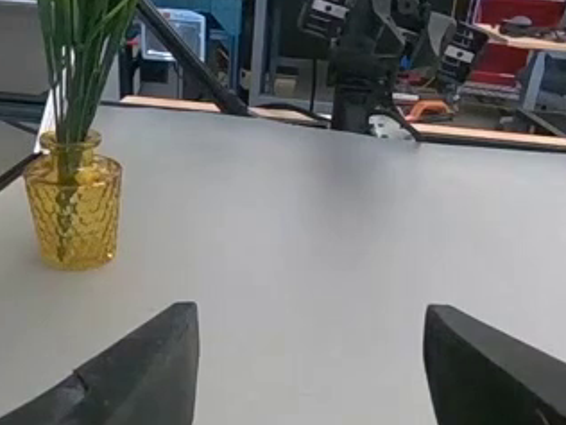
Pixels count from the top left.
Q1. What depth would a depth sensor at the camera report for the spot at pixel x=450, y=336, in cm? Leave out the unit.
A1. 9.3

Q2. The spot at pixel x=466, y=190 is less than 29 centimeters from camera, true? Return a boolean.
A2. false

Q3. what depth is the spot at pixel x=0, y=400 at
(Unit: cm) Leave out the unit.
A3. 31.8

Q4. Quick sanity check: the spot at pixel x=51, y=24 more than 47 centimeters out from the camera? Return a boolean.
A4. false

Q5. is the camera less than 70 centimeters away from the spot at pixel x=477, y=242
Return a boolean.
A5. true

